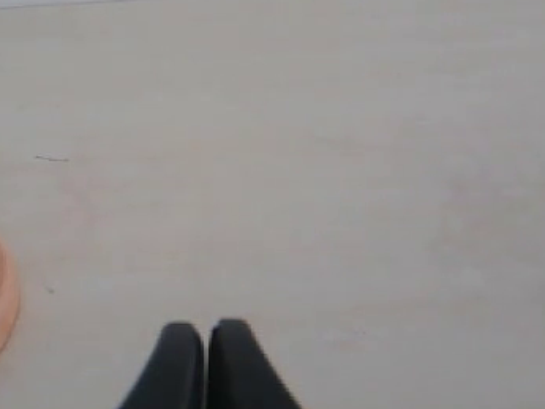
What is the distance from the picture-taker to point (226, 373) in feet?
0.33

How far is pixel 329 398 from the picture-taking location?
1.058 ft

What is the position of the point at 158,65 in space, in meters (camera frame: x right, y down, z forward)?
(-0.083, -0.101, 0.558)

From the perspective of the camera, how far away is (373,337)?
347 mm

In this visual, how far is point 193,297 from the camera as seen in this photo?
369 millimetres

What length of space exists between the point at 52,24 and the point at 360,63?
25.9 cm

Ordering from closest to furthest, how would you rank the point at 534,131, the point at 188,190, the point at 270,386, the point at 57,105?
the point at 270,386, the point at 188,190, the point at 534,131, the point at 57,105

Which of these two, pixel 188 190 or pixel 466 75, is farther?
pixel 466 75

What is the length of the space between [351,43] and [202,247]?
0.24 m

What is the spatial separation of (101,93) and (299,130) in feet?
0.48

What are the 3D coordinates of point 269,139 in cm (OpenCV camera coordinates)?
(-0.2, -3.9, 47.3)

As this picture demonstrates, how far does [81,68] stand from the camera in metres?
0.56

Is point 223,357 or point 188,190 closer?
point 223,357

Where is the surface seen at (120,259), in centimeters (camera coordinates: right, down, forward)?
(-7.7, 2.8, 39.2)

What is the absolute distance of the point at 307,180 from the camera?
0.44 metres

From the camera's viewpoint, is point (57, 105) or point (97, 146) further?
point (57, 105)

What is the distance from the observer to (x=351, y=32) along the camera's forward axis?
584mm

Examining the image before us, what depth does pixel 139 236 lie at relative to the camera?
0.41m

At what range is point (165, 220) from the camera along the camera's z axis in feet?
1.36

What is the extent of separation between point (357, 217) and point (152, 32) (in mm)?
273

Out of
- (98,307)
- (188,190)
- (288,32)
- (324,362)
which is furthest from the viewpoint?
(288,32)

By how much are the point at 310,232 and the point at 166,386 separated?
311 mm

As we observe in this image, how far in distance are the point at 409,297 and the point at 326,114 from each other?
6.54 inches
